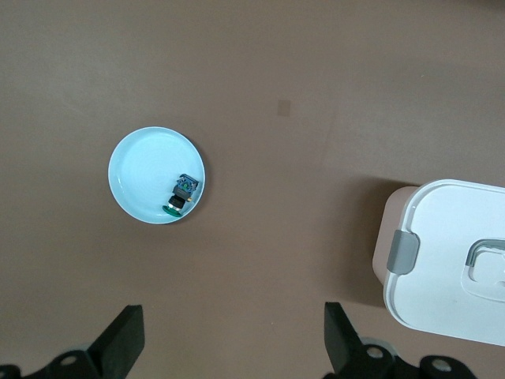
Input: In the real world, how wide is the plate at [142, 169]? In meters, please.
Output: It's about 0.187 m across.
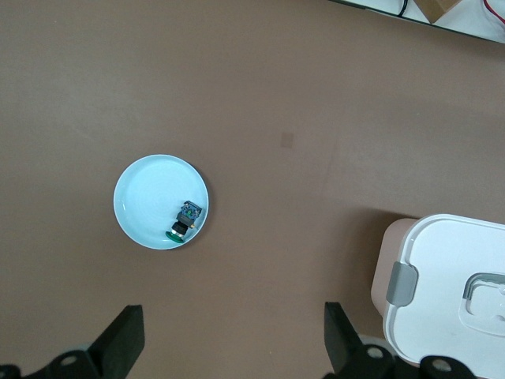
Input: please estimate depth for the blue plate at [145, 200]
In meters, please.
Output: It's 0.605 m away.
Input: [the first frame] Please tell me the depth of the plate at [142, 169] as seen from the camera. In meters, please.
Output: Its depth is about 0.592 m.
